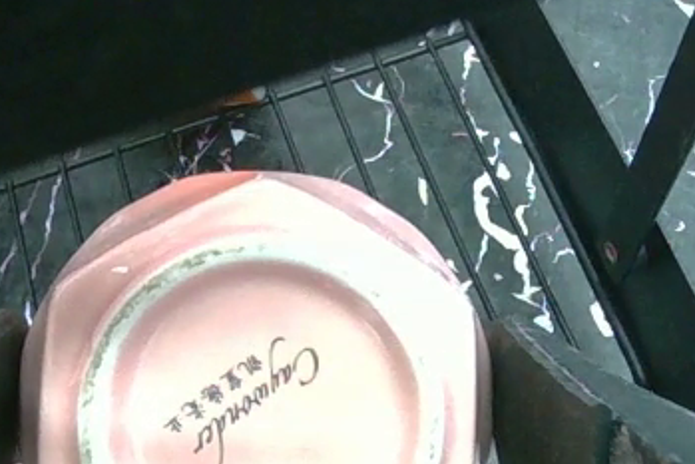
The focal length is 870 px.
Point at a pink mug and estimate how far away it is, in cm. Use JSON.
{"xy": [255, 375], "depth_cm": 11.3}
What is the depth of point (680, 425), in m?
0.093
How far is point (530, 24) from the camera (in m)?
0.236
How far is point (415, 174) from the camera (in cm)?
28.6
